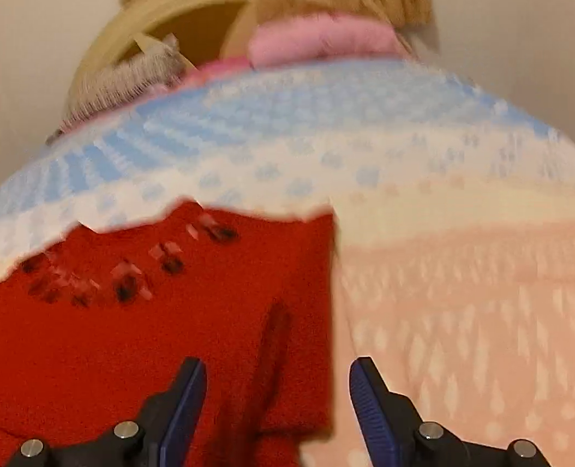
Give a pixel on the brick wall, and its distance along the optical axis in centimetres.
There isn't a brick wall in this view.
